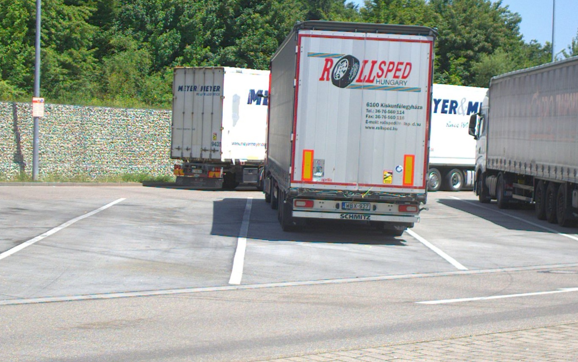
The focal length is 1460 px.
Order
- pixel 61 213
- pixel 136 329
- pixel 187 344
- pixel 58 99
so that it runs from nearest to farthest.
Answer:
pixel 187 344 → pixel 136 329 → pixel 61 213 → pixel 58 99

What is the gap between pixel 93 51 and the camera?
53060 mm

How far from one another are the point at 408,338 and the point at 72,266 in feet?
28.3

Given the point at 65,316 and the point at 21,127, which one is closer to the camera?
the point at 65,316

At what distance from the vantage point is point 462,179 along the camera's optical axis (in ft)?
184

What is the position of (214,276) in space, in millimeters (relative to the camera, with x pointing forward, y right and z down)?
(19846, -1021, 1296)

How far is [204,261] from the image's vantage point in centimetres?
2198

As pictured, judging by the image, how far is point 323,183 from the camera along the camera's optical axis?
2669cm

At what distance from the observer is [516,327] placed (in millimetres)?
13895

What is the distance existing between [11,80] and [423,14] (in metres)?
25.6

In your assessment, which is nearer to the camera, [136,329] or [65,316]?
[136,329]

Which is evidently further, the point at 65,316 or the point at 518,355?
the point at 65,316

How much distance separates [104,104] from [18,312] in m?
36.1

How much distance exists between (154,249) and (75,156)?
26.5 meters

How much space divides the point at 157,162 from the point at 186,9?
815 cm

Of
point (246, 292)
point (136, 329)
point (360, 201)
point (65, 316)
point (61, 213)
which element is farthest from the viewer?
point (61, 213)

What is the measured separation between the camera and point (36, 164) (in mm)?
48271

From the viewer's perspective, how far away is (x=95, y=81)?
53.7 m

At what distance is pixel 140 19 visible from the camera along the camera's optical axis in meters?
56.2

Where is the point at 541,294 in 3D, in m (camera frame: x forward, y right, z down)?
(17.84, 3.09, 1.37)

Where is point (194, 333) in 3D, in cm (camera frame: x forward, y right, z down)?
(1299, -85, 135)

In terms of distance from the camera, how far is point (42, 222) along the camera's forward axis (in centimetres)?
2855

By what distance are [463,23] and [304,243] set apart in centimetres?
4692
